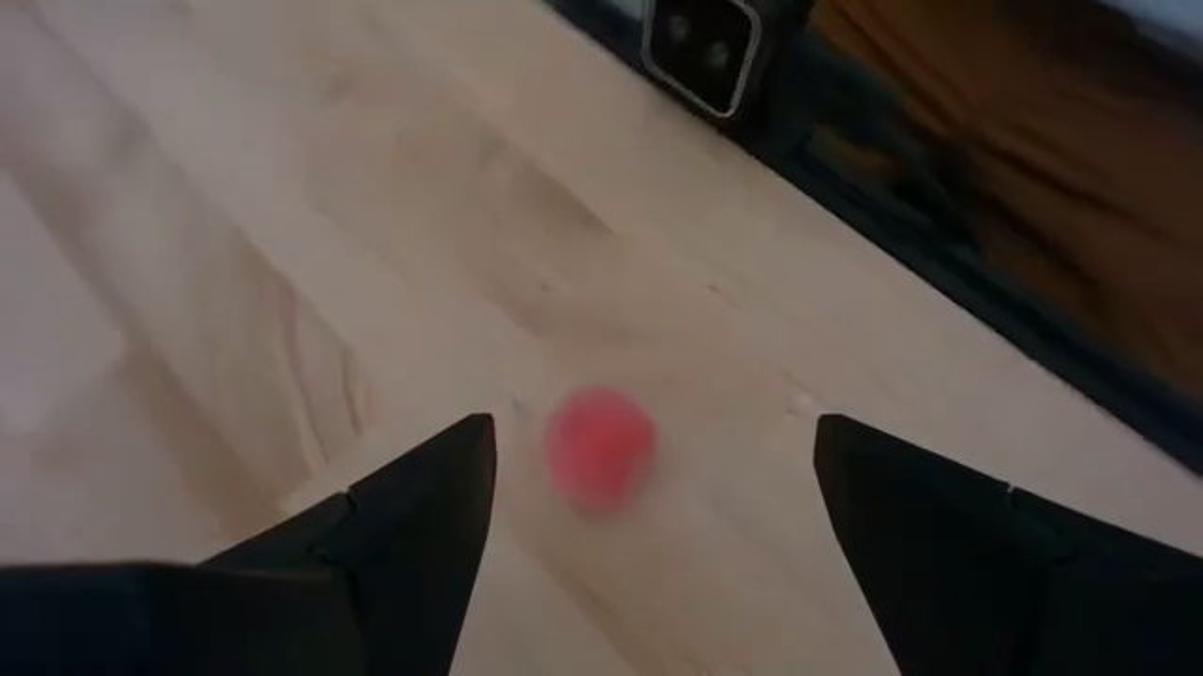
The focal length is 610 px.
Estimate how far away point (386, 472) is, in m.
0.08
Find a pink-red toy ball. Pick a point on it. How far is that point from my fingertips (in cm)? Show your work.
Where the fingertips would meet: pixel (663, 450), depth ≈ 11.0 cm
Pink-red toy ball: pixel (598, 442), depth ≈ 18.9 cm
Forward = object depth − fingertip depth = 18.9 − 11.0 = 7.9 cm
Right of the fingertips ≈ -1.3 cm
Down from the fingertips ≈ 1.1 cm
Total distance = √(forward² + right² + down²) = √(7.9² + (-1.3)² + 1.1²) = 8.1 cm
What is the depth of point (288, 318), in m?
0.21
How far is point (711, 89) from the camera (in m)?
0.20
